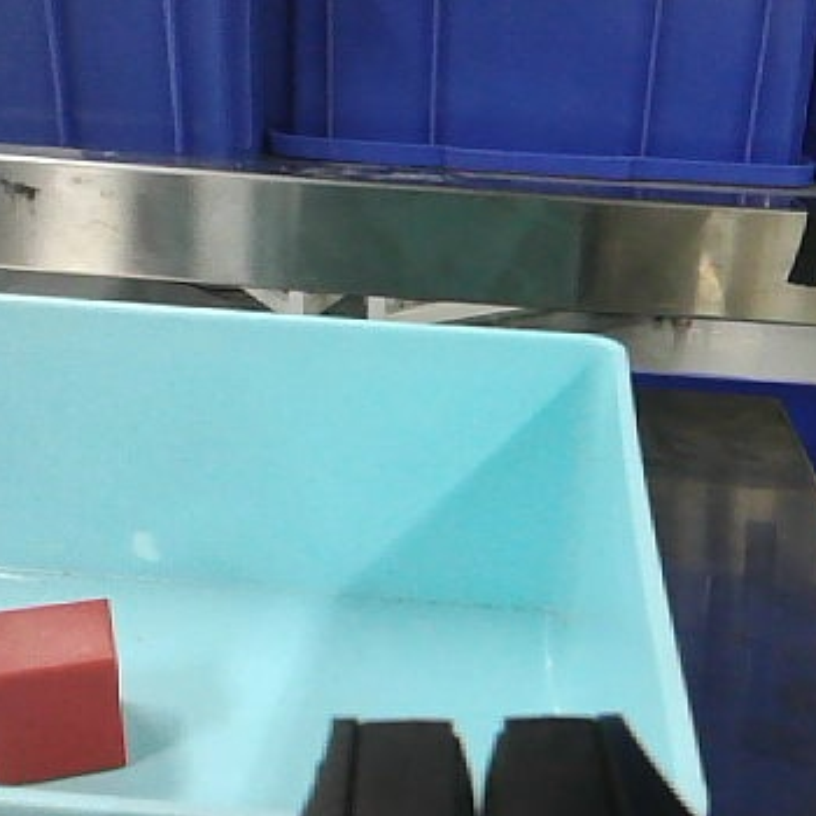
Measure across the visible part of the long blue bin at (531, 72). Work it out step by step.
Actual size ≈ 32.2 cm
Edge pixels: (294, 72), (810, 72)
Size in pixels = 810 - 294 = 516 px
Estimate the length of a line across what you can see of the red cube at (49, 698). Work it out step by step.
Actual size ≈ 4.6 cm
Edge pixels: (38, 606), (60, 777)
Size in pixels = √((60 - 38)² + (777 - 606)²) = 172 px
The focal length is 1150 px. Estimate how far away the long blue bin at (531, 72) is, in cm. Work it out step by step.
Distance = focal length · actual size / size in pixels = 1150 · 32.2 / 516 = 71.8 cm
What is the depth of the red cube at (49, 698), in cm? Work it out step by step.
Distance = focal length · actual size / size in pixels = 1150 · 4.6 / 172 = 30.8 cm
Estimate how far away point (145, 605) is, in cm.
39.0
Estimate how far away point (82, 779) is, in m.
0.30
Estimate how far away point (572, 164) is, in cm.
73.2
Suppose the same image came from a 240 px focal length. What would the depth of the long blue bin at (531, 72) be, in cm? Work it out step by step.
Distance = focal length · actual size / size in pixels = 240 · 32.2 / 516 = 15.0 cm
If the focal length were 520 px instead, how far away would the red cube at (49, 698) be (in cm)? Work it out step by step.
Distance = focal length · actual size / size in pixels = 520 · 4.6 / 172 = 13.9 cm
